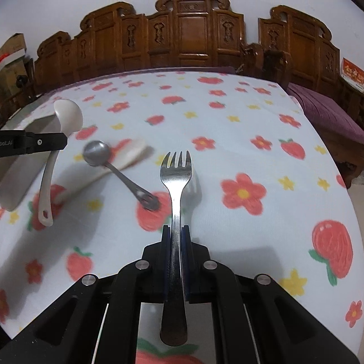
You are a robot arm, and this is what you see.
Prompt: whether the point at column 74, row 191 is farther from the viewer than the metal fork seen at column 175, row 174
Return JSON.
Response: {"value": true}

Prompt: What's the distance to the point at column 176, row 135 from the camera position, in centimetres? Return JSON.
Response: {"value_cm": 26.5}

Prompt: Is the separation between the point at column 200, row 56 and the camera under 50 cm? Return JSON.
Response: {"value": false}

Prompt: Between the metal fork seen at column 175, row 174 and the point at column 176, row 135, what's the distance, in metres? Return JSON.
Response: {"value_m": 0.139}

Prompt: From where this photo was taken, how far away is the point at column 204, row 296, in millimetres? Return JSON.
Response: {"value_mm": 65}

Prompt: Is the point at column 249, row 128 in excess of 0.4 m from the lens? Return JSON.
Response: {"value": false}

